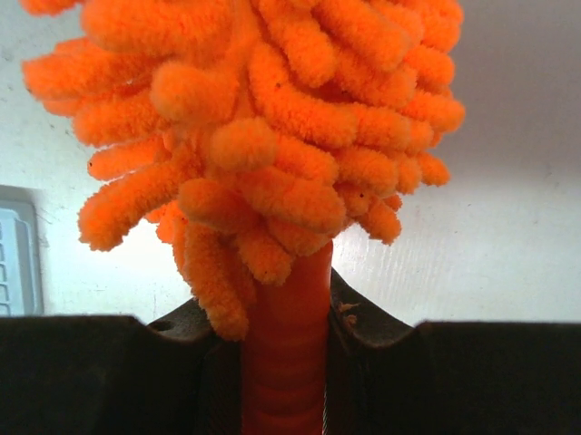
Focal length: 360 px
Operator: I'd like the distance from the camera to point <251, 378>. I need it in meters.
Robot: 0.103
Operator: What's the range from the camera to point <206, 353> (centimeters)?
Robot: 7.4
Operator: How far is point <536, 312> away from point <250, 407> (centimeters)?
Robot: 22.2
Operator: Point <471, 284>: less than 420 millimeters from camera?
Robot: Yep
